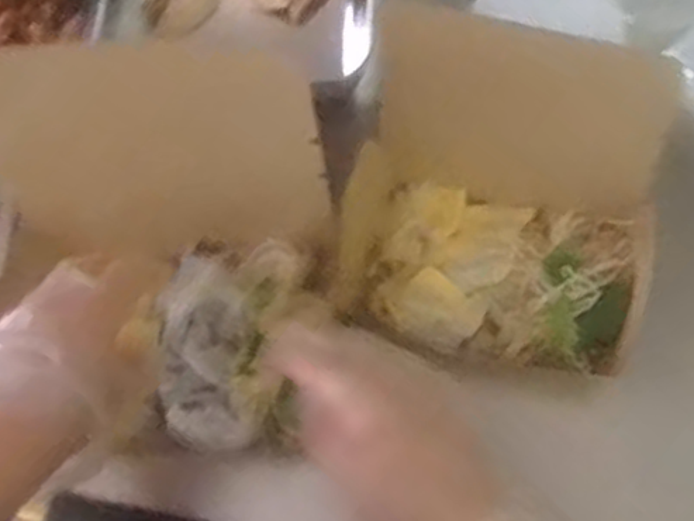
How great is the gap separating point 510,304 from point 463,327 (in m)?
0.034

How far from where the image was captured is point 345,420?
43.3 cm

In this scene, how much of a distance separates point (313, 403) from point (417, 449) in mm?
54

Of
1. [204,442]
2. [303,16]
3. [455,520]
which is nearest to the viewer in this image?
[455,520]

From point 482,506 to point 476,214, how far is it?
0.260 metres

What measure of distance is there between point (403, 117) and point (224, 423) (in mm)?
228

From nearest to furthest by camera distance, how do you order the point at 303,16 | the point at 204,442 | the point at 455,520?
the point at 455,520 < the point at 204,442 < the point at 303,16

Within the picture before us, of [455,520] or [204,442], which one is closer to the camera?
[455,520]

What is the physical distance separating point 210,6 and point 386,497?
1.437 feet

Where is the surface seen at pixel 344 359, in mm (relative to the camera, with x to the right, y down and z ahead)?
(-1, 48, 459)

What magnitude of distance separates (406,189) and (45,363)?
0.279 m

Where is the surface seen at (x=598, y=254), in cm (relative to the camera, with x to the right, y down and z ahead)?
(16.3, -0.4, 59.4)

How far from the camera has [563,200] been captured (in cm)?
61.4

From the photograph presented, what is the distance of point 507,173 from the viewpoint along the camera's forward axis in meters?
0.621

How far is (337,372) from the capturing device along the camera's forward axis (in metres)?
0.451

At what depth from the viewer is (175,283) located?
2.068 feet

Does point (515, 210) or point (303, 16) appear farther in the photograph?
point (303, 16)

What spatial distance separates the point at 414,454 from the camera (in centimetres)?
42.3

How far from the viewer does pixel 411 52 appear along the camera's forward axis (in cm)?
58.5

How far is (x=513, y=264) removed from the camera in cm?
59.9

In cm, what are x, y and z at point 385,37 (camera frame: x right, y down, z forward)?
(2.4, -13.9, 58.4)

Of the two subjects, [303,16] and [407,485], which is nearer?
[407,485]

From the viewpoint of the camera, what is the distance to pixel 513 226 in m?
0.626
